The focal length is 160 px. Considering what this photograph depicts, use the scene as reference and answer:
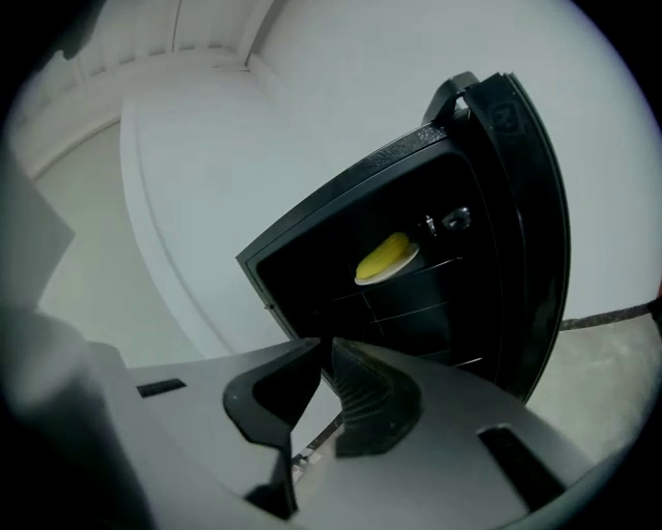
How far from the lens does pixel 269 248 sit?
8.68 inches

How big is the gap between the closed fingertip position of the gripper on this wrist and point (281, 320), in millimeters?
199

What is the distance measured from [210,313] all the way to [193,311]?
0.068m

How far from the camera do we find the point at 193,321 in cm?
47.9

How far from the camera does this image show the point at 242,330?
1.895ft

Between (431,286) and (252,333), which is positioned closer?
(431,286)

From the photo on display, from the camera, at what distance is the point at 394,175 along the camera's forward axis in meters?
0.137

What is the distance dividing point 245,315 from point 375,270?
56.9cm

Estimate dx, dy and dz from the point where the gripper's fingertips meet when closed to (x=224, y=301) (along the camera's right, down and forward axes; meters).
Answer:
(-0.422, 0.094, 0.448)

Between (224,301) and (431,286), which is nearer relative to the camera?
(431,286)

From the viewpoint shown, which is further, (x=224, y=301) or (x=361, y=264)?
(x=224, y=301)

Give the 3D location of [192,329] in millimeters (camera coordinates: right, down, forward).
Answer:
(-545, 253, 472)

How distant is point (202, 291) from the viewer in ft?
1.675

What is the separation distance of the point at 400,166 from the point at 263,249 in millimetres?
207

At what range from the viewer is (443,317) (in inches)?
16.75

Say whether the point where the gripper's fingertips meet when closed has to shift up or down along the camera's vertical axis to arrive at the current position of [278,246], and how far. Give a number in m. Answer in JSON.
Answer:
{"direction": "up", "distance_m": 0.080}

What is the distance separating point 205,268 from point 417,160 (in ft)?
2.351

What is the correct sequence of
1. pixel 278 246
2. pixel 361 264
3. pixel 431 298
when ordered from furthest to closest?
pixel 431 298 > pixel 361 264 > pixel 278 246

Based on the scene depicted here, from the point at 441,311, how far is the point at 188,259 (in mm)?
924

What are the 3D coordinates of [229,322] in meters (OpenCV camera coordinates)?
(-0.416, 0.232, 0.552)

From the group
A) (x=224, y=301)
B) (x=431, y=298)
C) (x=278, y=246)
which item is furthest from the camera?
(x=224, y=301)

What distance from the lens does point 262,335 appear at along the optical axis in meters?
0.617

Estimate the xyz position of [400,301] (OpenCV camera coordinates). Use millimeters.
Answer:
(225, 117, 474)

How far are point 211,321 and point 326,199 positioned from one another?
658 mm

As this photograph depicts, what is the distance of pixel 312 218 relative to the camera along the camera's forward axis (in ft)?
0.590

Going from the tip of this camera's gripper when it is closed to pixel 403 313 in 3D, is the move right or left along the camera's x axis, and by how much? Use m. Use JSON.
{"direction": "right", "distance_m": 0.251}

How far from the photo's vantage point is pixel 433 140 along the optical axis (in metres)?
0.109
